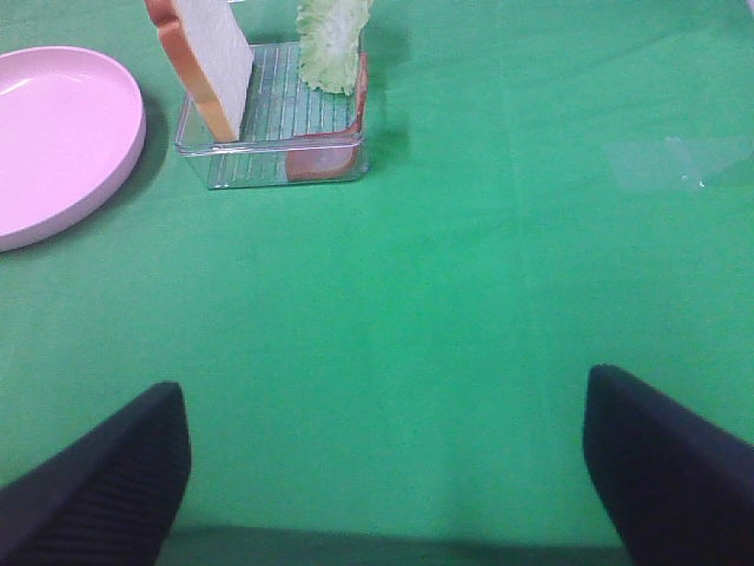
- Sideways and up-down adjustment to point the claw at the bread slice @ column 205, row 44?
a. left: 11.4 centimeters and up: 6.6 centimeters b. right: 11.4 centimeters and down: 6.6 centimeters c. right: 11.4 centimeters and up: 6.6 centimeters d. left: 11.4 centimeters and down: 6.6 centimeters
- a. left: 11.4 centimeters and up: 6.6 centimeters
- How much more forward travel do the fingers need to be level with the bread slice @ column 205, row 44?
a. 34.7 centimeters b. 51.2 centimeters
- a. 34.7 centimeters
